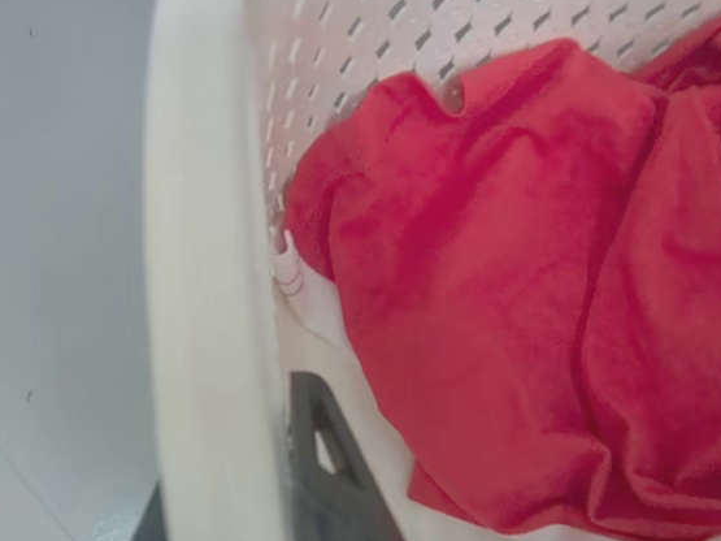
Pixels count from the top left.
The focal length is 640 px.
Q: Checking: how far is the spot at pixel column 443, row 34 from my camera right now? Answer in a sentence.
A: The estimated depth of the spot at pixel column 443, row 34 from the camera is 0.183m.
Q: Give me the range from the camera to the spot at pixel column 508, row 516. Answer in a sentence.
A: From the viewpoint of this photo, the spot at pixel column 508, row 516 is 0.185m away.
Q: How much is the distance from the spot at pixel column 707, row 444 to the spot at pixel column 508, row 516? Answer in a sentence.
A: Going straight from the spot at pixel column 707, row 444 to the spot at pixel column 508, row 516 covers 0.061m.
Q: the spot at pixel column 632, row 39 further than 0.29m from cam
A: no
Q: Not the pixel distance, the real one: how far is the spot at pixel column 632, row 39 from the spot at pixel column 522, row 68? Answer in a sentence.
A: The straight-line distance between the spot at pixel column 632, row 39 and the spot at pixel column 522, row 68 is 0.039m.
Q: What's the straight distance from the spot at pixel column 535, row 85 over to the spot at pixel column 443, row 34? Answer in a sentence.
A: The real-world distance between the spot at pixel column 535, row 85 and the spot at pixel column 443, row 34 is approximately 0.036m.
